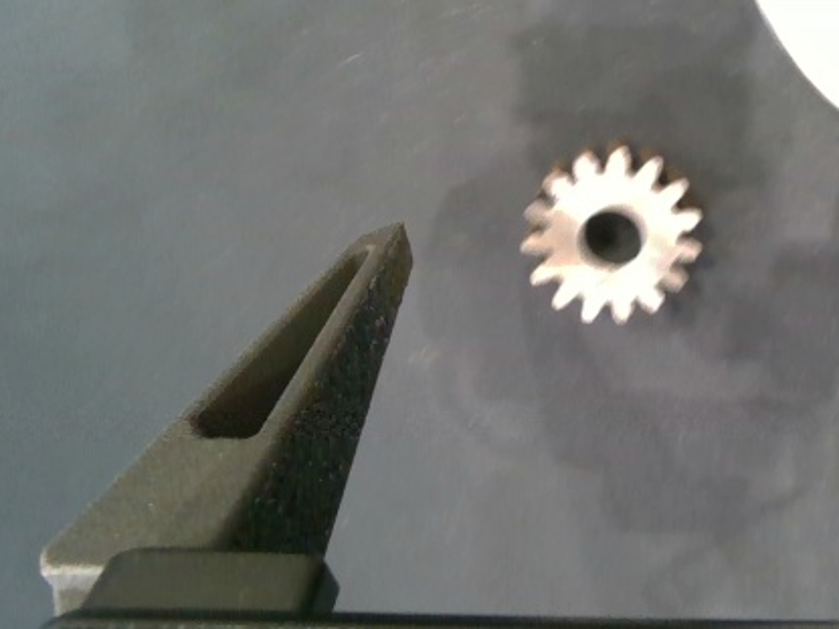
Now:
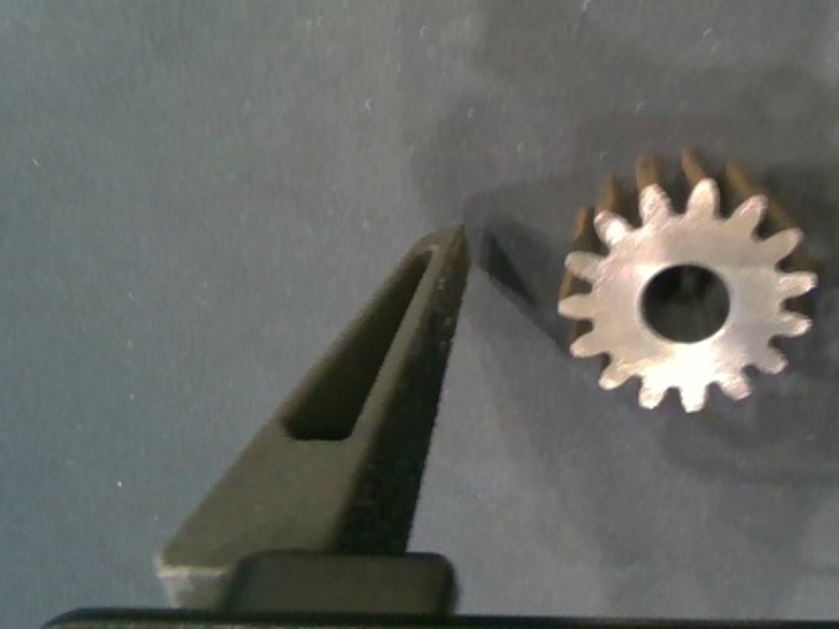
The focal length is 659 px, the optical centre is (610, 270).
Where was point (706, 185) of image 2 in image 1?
[621, 150]
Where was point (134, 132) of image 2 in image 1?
[217, 141]
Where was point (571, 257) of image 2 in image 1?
[528, 209]
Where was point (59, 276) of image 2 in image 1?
[153, 252]
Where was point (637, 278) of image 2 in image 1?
[575, 221]
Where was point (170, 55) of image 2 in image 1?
[246, 85]
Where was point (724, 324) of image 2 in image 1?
[639, 253]
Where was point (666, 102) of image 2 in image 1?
[597, 106]
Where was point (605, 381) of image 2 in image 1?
[557, 301]
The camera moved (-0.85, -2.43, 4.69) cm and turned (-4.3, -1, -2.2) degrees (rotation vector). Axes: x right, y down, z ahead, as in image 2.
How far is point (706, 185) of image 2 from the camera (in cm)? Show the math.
Match in image 1: (621, 150)
Lens distortion: small
With the camera's turn undone = (621, 150) rotated by (4.3, 1, 2.2) degrees = (638, 99)
Shift in y = 99 − 185 = -86 px
Pixels from centre = 99 − 270 = -171 px
Depth = (focal length × move down − pixels from centre × move ahead) ÷ shift = (659 × (-2.43) − (-171) × 4.69) ÷ (-86) = (-1601.37 − (-801.99)) ÷ (-86) = -799.38 ÷ (-86) = 9.3 cm
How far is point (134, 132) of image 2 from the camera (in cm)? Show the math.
Match in image 1: (217, 141)
Lens distortion: small
With the camera's turn undone = (217, 141) rotated by (4.3, 1, 2.2) degrees = (232, 75)
Shift in x = 232 − 134 = 98 px
Pixels from centre = 232 − 610 = -378 px
Depth = (focal length × move right − pixels from centre × move ahead) ÷ shift = (659 × (-0.85) − (-378) × 4.69) ÷ 98 = (-560.15 − (-1772.82)) ÷ 98 = 1212.67 ÷ 98 = 12.4 cm
